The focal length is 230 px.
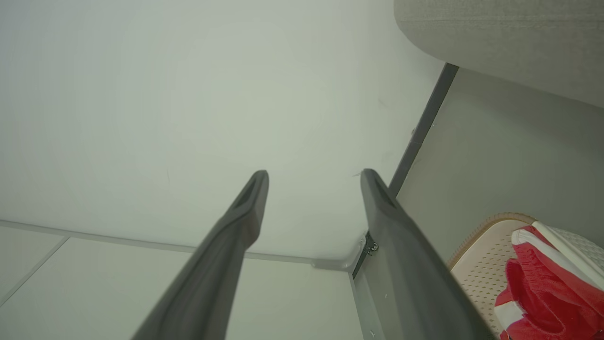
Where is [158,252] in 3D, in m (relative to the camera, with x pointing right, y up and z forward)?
(-0.606, -0.269, 0.957)

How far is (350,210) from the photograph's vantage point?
36.81 inches

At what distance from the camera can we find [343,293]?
106.8 centimetres

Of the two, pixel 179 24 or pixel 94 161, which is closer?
pixel 179 24

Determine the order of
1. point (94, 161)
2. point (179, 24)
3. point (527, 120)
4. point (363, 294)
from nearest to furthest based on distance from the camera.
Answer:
point (527, 120) → point (179, 24) → point (94, 161) → point (363, 294)

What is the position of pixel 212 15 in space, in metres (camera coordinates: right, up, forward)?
(-0.229, 0.428, 0.566)

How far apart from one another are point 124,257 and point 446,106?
1.21 meters

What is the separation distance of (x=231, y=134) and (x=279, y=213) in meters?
0.34

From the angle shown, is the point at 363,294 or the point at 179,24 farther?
the point at 363,294

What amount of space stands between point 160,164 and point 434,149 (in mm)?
879

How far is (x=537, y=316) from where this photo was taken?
33.9cm

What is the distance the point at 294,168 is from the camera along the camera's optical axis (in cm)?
81.4

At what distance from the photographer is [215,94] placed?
0.66 metres

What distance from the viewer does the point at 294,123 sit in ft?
2.41

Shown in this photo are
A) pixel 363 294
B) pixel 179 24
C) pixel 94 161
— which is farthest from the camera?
pixel 363 294

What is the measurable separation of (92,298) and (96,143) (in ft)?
1.54

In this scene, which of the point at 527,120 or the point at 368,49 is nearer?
the point at 527,120

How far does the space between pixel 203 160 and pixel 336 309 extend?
80.5cm

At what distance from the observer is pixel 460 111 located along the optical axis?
64.9 cm

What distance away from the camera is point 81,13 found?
0.52 metres

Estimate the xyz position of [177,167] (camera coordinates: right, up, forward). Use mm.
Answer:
(-419, 67, 763)

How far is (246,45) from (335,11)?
24.8 centimetres

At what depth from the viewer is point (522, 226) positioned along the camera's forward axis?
34.5 centimetres
